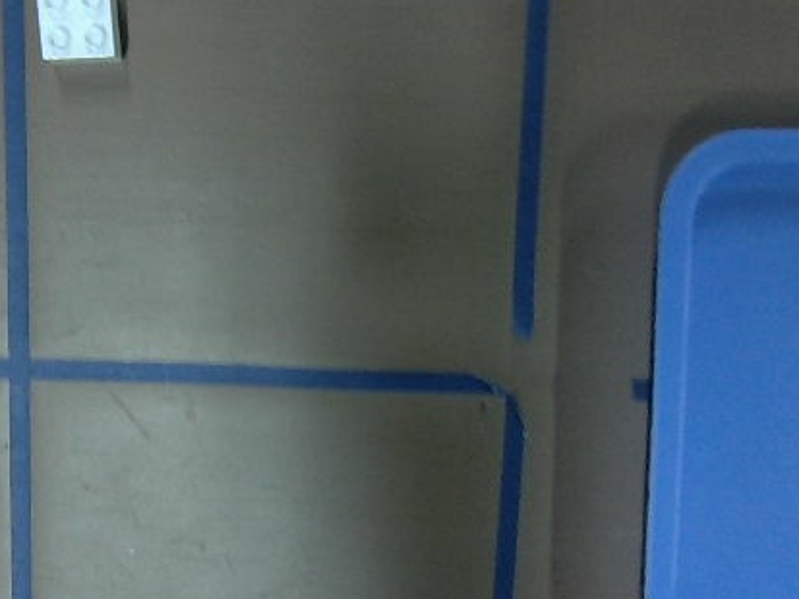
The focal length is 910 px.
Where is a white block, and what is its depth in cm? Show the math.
Position in the image: (76, 10)
Edges: (40, 23), (117, 18)
Size in the image = sqrt((117 - 40)^2 + (23 - 18)^2) = 77 px
Actual size ≈ 3.5 cm
Distance = focal length * actual size / size in the image = 910 * 3.5 / 77 = 41.4 cm
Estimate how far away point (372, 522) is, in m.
0.444
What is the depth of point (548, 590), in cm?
44.8
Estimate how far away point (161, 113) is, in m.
0.408
